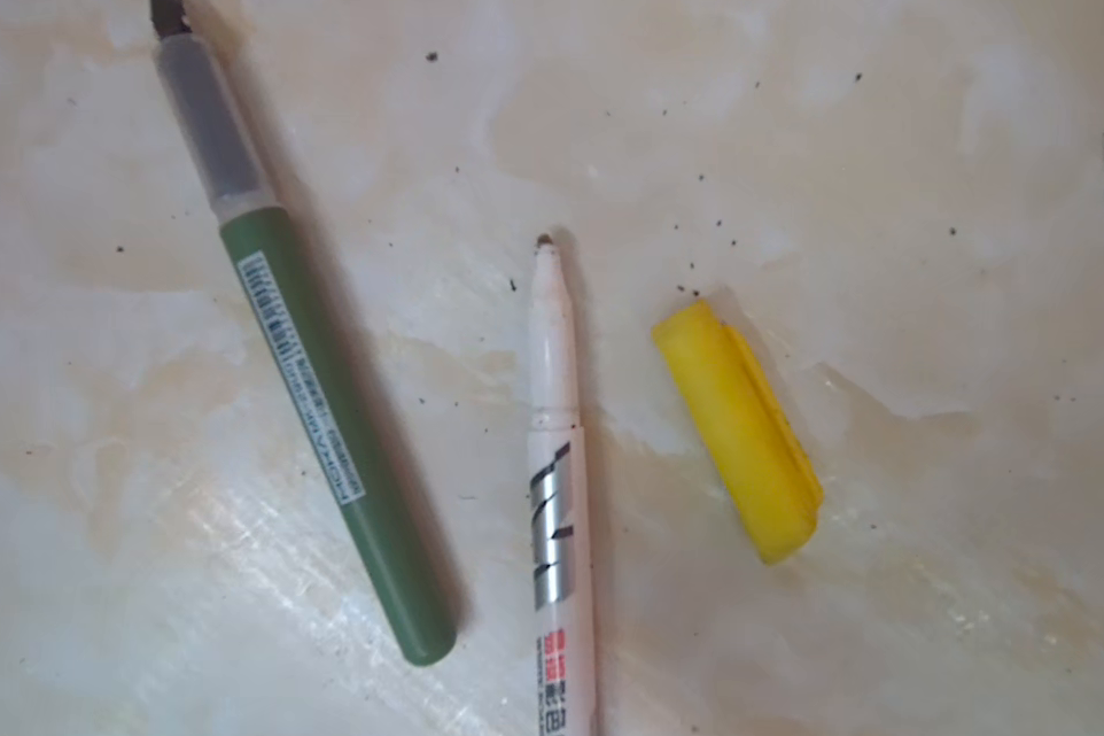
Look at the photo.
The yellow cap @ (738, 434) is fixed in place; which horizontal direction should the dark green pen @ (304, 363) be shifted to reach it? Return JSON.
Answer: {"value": "right"}
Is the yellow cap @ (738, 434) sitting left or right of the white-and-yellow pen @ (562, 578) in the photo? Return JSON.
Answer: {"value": "right"}
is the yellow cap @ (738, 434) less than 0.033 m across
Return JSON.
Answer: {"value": true}
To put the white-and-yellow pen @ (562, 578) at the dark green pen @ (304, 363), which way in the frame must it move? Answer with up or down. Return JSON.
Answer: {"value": "up"}
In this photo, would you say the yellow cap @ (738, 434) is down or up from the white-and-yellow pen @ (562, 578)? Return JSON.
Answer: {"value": "up"}
